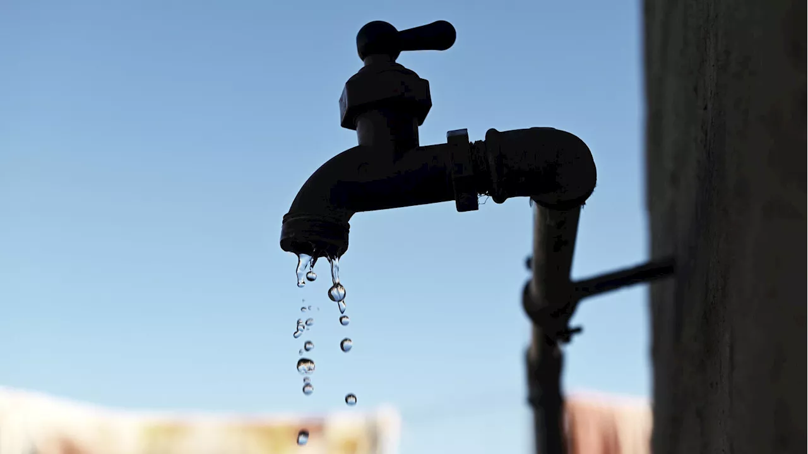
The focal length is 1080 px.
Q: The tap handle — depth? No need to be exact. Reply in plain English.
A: The depth is 41 cm.
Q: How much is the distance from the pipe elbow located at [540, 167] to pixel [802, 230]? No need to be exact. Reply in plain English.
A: Around 11 cm, point to point.
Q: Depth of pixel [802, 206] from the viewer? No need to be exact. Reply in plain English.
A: Approximately 30 cm.
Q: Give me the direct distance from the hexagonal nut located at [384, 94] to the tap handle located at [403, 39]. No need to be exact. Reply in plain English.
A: approx 3 cm
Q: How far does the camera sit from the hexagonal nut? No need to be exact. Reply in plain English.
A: Around 40 cm.
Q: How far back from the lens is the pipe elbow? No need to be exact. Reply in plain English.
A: Depth: 39 cm.
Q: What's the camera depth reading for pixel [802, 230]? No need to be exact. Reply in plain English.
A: Around 30 cm.
